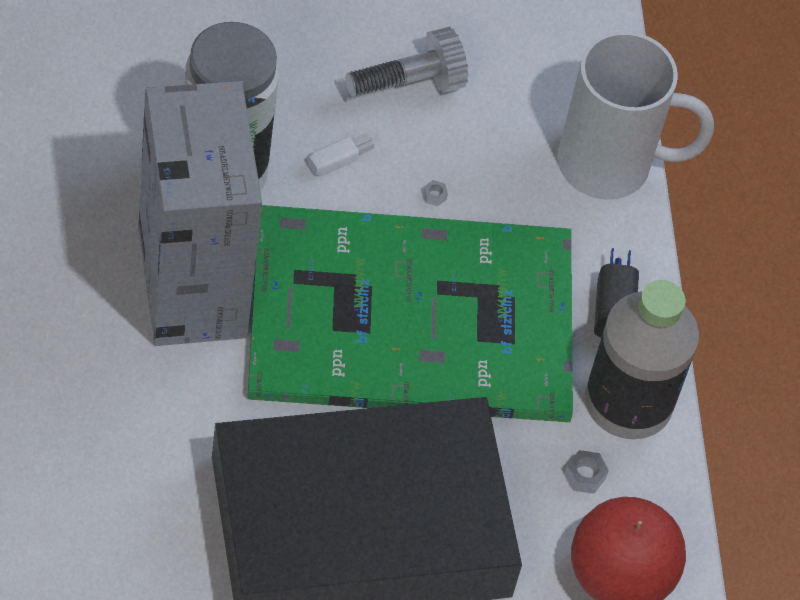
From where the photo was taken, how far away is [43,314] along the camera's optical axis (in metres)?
2.107

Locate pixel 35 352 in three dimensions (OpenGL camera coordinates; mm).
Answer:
(-258, -37, -2090)

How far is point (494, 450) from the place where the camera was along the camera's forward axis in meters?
2.028

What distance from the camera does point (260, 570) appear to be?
196.1cm

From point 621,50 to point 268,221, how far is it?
28.8 cm

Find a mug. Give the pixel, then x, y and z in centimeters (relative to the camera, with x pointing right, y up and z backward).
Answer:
(618, 135), at (15.9, 11.9, -214.0)

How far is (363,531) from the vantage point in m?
1.985

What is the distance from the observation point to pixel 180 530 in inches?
79.84

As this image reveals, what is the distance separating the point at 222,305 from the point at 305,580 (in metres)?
0.221

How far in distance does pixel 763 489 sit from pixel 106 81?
0.995 metres

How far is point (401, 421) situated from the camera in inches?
80.02

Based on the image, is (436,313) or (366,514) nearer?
(366,514)

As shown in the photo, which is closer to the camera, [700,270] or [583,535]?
[583,535]

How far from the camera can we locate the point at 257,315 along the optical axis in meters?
2.111

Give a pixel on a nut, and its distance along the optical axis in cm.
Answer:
(589,462), 208.1 cm

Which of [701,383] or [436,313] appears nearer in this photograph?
[436,313]

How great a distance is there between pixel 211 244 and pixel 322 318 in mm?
146

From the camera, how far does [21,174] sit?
2.168m

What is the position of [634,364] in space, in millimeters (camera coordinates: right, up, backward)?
(161, -44, -2021)
